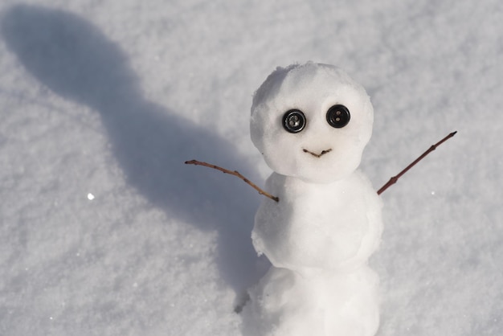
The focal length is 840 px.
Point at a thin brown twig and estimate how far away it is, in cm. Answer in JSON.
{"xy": [235, 174], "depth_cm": 53.2}
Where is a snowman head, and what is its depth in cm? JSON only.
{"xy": [311, 121], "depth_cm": 47.9}
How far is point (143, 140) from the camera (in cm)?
69.7
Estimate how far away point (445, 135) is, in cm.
69.6
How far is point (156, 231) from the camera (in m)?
0.657
